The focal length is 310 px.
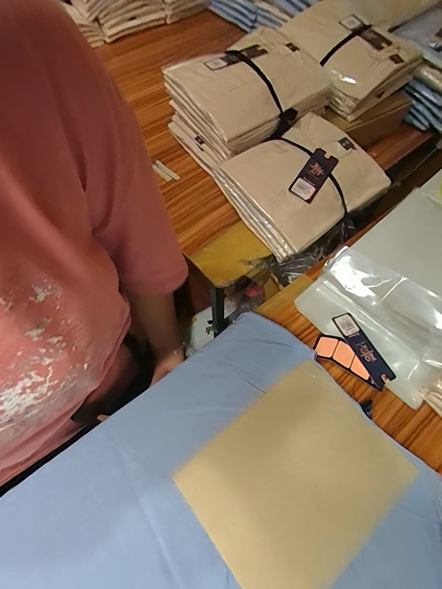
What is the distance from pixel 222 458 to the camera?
1.368ft

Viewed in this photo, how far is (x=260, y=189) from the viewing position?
0.528m

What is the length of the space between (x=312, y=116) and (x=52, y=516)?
0.775 metres

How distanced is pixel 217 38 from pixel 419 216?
3.079ft

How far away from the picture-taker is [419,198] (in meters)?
0.621

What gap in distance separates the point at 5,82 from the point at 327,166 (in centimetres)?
52.9

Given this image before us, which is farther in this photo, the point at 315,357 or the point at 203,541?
the point at 315,357

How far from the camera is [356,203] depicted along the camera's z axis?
56.9 cm

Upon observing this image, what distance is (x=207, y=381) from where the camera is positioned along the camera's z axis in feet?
1.526

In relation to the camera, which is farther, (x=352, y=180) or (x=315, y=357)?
(x=352, y=180)

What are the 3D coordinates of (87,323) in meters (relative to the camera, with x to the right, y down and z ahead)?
(-0.099, 0.022, 0.233)

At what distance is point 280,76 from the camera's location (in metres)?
0.567

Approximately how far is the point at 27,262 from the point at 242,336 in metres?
0.360

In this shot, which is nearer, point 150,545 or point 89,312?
point 89,312

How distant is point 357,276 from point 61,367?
1.456 feet

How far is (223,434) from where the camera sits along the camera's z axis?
0.432 metres

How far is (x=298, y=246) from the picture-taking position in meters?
0.514

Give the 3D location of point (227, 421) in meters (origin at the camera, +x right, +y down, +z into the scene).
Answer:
(0.009, 0.177, 0.436)

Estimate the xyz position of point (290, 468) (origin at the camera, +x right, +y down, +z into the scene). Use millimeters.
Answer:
(89, 223, 402)

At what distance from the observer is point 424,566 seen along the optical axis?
1.149ft

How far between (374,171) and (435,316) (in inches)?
11.31

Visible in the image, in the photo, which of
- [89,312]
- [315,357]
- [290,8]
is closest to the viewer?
[89,312]

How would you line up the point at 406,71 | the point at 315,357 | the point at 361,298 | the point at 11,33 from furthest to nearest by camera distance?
the point at 406,71
the point at 361,298
the point at 315,357
the point at 11,33
